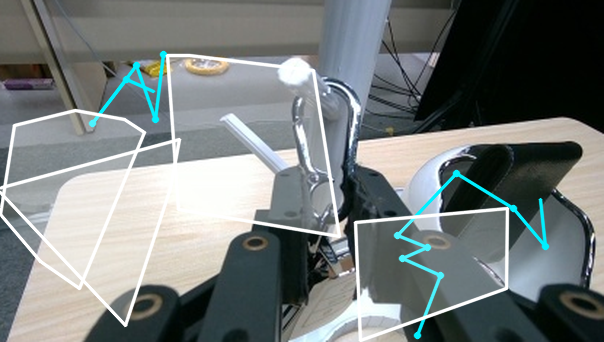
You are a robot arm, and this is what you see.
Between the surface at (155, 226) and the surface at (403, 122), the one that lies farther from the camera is the surface at (403, 122).
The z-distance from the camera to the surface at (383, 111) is 1.99 m.
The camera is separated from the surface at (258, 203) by 0.34 m.
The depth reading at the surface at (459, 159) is 0.23 m.
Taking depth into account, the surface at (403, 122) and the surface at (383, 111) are 0.15 m apart.
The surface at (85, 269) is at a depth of 0.26 m.
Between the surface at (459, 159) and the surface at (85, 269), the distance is 0.31 m.
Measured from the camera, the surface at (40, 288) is 0.24 m away.
